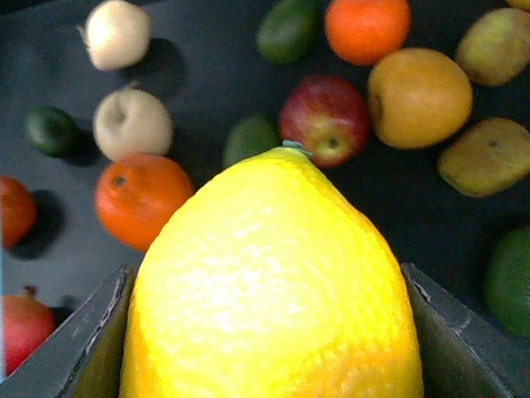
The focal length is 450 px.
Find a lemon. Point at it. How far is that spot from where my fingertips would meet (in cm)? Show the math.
Where the fingertips would meet: at (261, 282), depth ≈ 10.0 cm
Lemon: at (272, 301), depth ≈ 7.3 cm
Forward = object depth − fingertip depth = 7.3 − 10.0 = -2.7 cm
Right of the fingertips ≈ 0.0 cm
Down from the fingertips ≈ -0.3 cm
Total distance = √(forward² + right² + down²) = √((-2.7)² + 0.0² + (-0.3)²) = 2.7 cm
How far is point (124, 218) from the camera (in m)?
0.412
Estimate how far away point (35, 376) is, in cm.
6.6
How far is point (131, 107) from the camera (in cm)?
47.7
